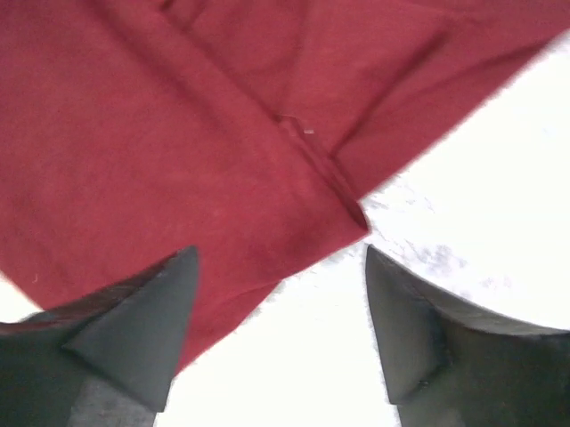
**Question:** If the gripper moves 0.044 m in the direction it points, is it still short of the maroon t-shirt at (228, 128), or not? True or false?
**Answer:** true

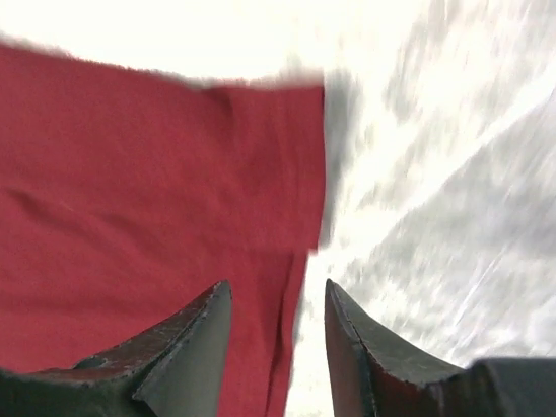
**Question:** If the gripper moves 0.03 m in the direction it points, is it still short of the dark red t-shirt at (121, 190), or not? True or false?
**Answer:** true

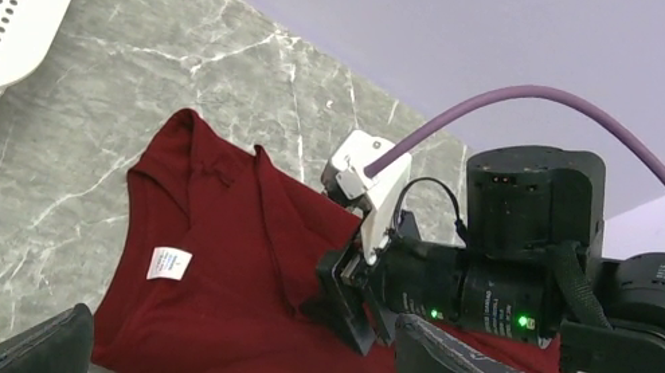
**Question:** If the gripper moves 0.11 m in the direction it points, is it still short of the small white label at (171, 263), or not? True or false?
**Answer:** true

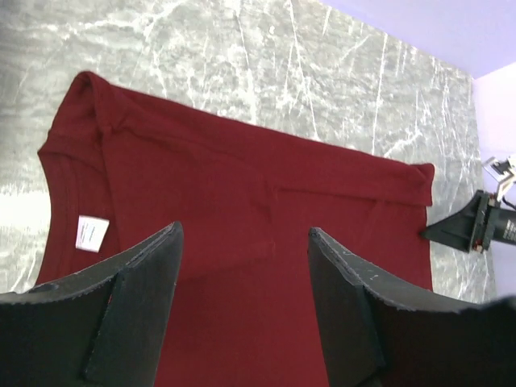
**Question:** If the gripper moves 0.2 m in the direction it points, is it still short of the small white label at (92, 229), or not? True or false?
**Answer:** false

